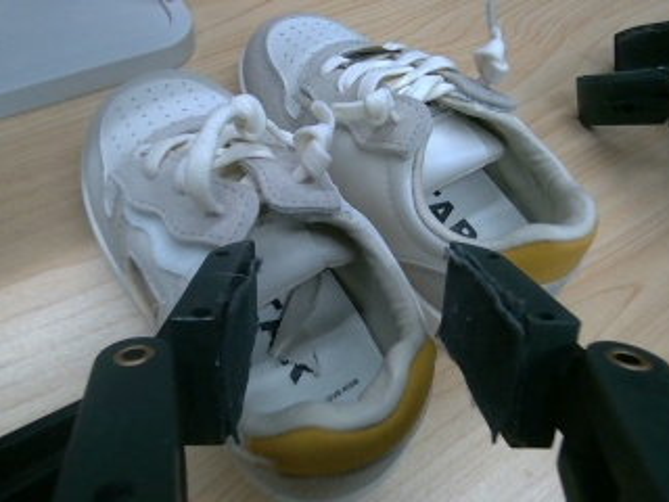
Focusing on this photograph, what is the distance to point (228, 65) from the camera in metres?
0.217

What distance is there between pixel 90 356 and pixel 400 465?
11.0 centimetres

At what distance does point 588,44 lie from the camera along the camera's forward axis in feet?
0.902

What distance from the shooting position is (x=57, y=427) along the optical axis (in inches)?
2.47

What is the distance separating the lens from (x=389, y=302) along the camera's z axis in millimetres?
99

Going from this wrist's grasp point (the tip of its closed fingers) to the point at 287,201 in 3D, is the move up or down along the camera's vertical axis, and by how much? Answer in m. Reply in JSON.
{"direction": "up", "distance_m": 0.018}

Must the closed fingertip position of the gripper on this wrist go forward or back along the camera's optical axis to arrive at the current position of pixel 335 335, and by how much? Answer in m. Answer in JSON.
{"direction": "forward", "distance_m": 0.023}

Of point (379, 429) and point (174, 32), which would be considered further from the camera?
point (174, 32)

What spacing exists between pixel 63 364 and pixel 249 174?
96 millimetres

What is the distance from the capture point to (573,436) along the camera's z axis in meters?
0.069

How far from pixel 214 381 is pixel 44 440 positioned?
2.5cm

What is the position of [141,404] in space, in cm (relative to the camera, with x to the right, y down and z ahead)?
(-2.5, 2.0, 5.6)

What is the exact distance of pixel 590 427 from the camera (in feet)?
0.212

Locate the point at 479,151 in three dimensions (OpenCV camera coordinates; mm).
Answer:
(47, -33, 151)

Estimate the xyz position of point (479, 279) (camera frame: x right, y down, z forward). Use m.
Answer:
(0.027, 0.005, 0.086)

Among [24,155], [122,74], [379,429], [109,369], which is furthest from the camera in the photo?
[122,74]

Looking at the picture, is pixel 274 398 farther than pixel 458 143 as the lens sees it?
No

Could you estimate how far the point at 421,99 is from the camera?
0.140 meters

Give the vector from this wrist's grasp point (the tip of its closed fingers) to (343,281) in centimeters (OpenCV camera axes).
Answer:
(-0.1, 0.3, 2.3)

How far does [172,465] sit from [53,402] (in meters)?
0.119

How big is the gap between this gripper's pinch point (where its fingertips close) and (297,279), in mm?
14

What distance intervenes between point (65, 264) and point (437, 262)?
0.132m

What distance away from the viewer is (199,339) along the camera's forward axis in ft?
0.229

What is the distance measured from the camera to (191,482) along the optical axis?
137 mm

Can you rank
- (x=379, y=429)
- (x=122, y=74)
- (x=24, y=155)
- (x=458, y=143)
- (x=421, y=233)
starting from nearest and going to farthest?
(x=379, y=429) → (x=421, y=233) → (x=458, y=143) → (x=24, y=155) → (x=122, y=74)
